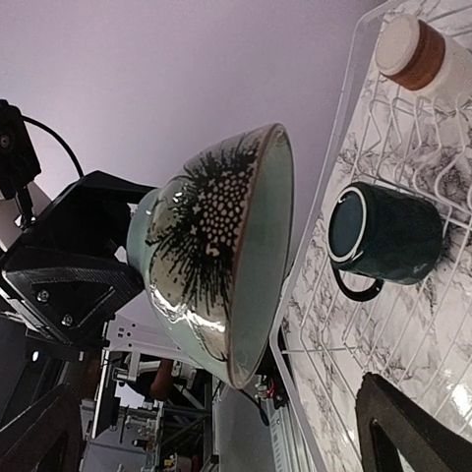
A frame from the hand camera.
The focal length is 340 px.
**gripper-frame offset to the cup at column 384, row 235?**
0.137 m right, 0.025 m down, 0.160 m forward

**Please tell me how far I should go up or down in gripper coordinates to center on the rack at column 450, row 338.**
0.109 m down

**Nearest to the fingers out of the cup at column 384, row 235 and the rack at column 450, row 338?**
The cup

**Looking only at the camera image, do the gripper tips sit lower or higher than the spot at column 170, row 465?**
Higher

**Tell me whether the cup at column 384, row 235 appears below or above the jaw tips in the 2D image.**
Above

